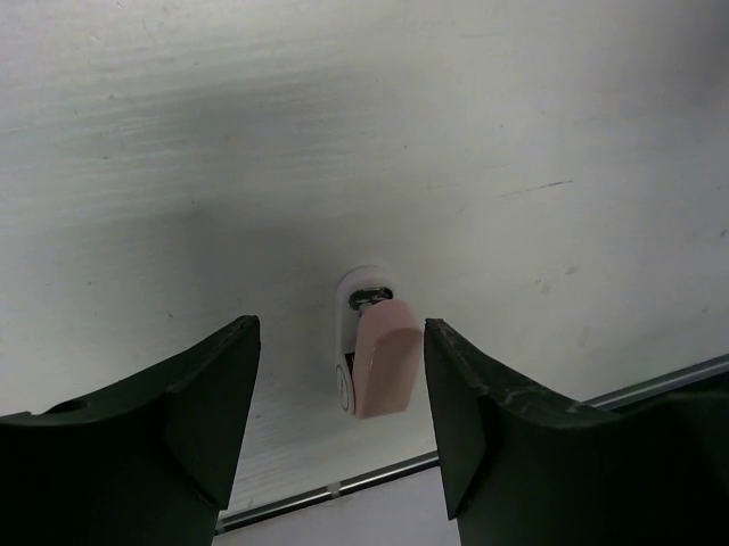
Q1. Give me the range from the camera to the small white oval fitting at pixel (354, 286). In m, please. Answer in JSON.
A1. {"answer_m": 0.189}

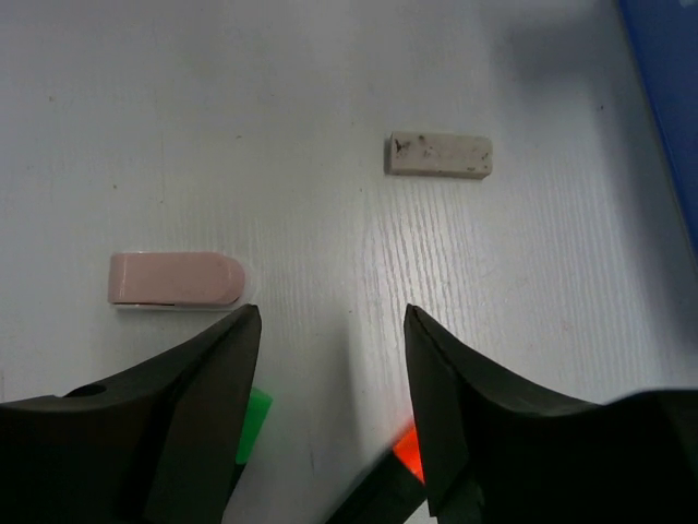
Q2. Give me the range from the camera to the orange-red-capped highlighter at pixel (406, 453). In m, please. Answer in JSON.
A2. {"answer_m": 0.202}

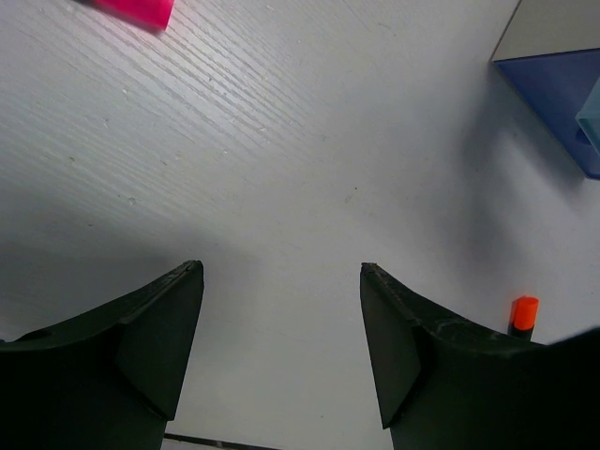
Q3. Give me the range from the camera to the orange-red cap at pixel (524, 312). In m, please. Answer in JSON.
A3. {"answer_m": 0.412}

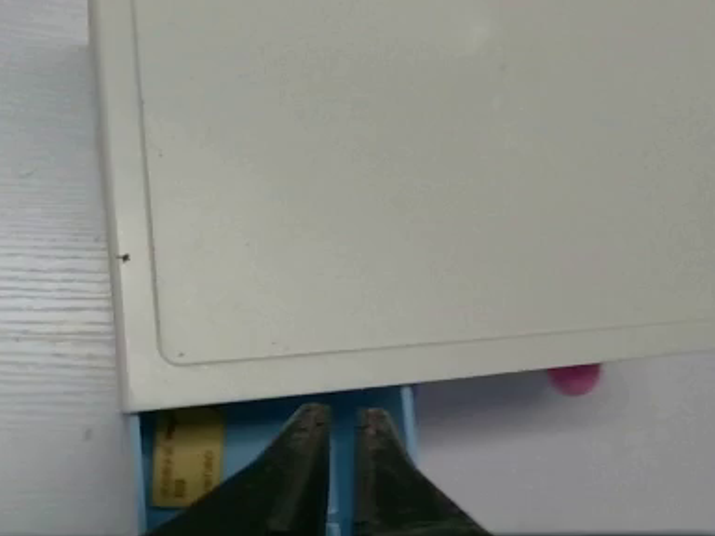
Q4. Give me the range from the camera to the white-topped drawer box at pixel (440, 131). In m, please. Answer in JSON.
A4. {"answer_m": 0.211}

